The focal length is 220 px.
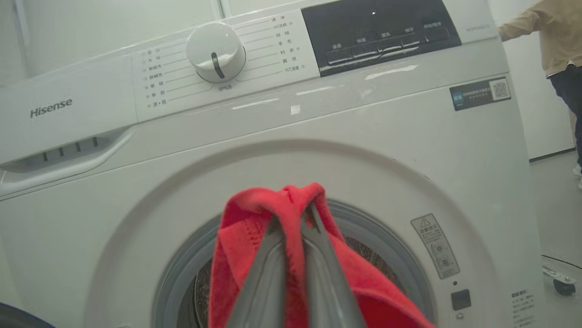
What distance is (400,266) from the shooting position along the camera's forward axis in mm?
228

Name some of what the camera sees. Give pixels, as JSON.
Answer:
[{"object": "red jersey", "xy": [245, 228]}, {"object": "person", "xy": [559, 45]}]

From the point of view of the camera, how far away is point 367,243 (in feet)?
0.763
